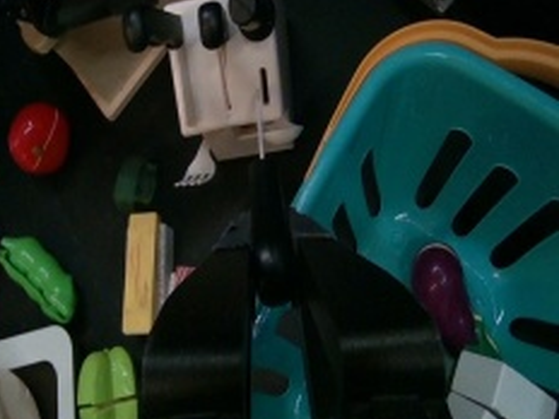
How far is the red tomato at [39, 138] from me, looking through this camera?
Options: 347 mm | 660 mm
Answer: 347 mm
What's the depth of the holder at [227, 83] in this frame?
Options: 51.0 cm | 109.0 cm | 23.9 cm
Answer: 23.9 cm
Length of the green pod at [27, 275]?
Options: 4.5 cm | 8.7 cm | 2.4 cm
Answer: 8.7 cm
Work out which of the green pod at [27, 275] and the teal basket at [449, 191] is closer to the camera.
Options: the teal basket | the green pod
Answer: the teal basket
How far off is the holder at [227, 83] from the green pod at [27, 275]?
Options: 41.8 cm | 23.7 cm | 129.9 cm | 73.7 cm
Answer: 23.7 cm
